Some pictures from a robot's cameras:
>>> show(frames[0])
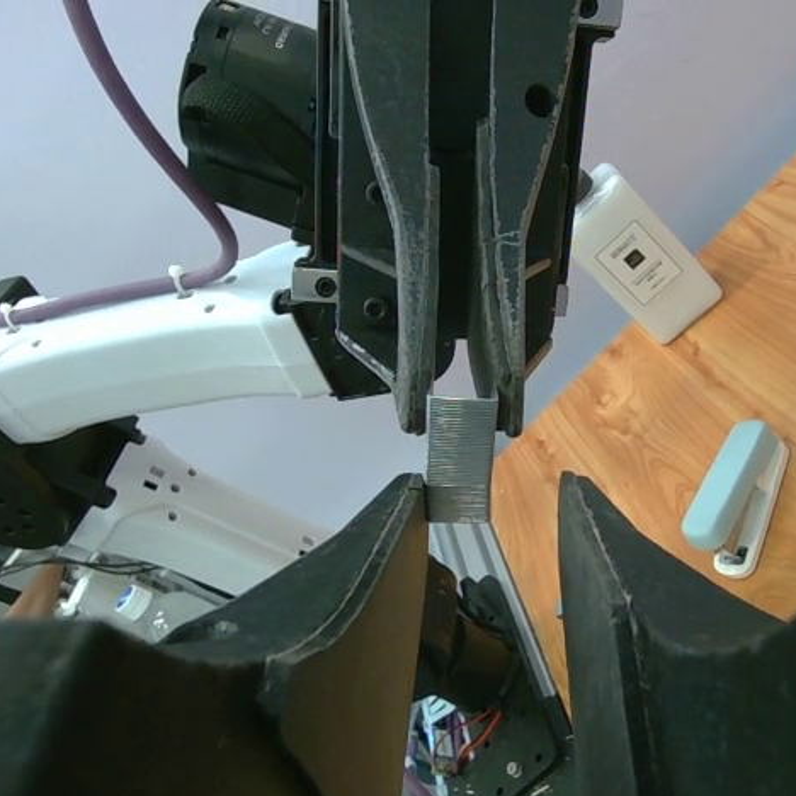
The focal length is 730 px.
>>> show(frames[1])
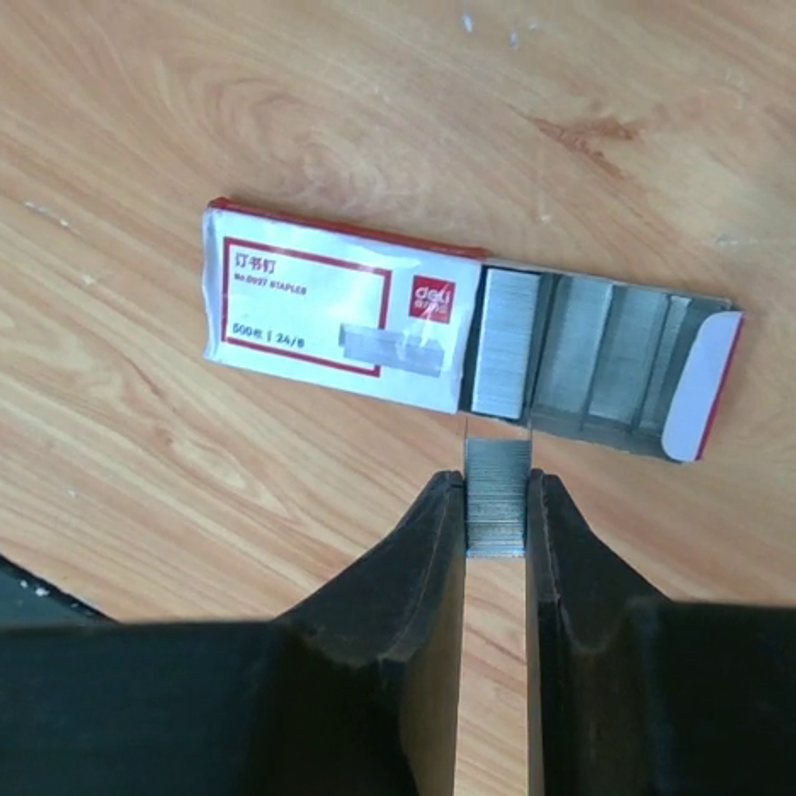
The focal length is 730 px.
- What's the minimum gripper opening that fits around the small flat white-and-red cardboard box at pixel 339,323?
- 0.040m
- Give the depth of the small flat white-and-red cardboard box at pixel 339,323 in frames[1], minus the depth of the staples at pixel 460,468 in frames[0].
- 0.041m
